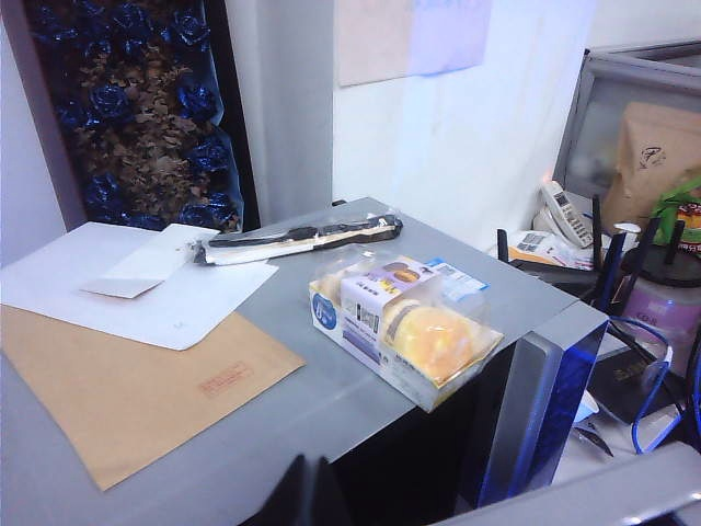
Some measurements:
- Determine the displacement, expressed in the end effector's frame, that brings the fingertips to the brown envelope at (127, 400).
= Left by 0.140 metres, down by 0.151 metres, forward by 0.171 metres
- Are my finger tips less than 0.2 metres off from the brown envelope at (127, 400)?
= No
